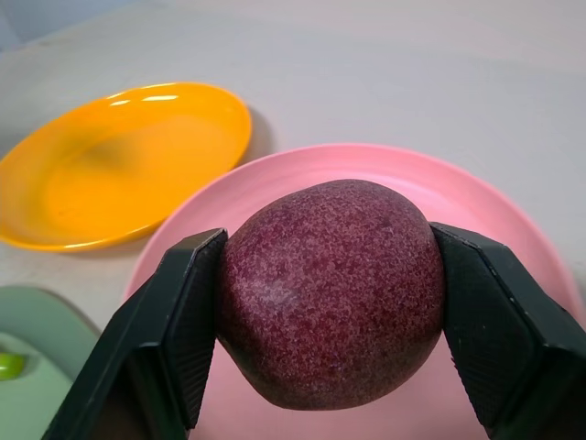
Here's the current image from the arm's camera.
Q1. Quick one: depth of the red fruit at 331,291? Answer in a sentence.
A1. The camera sees the red fruit at 331,291 at a depth of 7.4 cm.

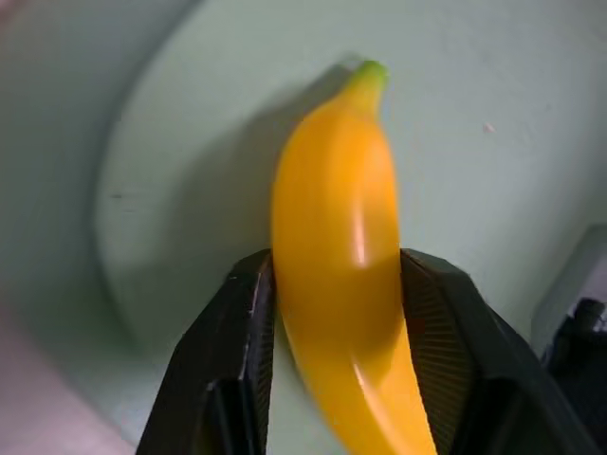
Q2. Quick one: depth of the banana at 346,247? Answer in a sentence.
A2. The camera sees the banana at 346,247 at a depth of 8.9 cm.

